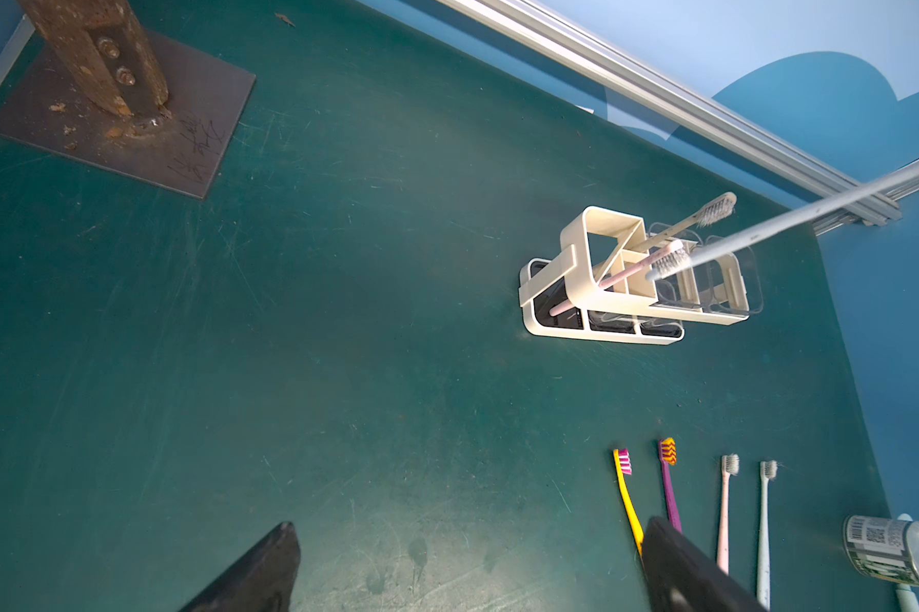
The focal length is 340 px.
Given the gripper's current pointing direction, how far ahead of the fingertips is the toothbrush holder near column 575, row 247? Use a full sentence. To be level with the toothbrush holder near column 575, row 247, the gripper must still advance 23.7 centimetres.
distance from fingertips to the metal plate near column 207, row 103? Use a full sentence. Right now, the metal plate near column 207, row 103 is 40.7 centimetres from the gripper tips.
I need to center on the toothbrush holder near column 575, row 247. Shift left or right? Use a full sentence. To center on the toothbrush holder near column 575, row 247, the arm must translate right.
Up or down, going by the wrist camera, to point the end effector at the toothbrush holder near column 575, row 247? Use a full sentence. In the gripper's camera frame, the direction toward the toothbrush holder near column 575, row 247 is up.
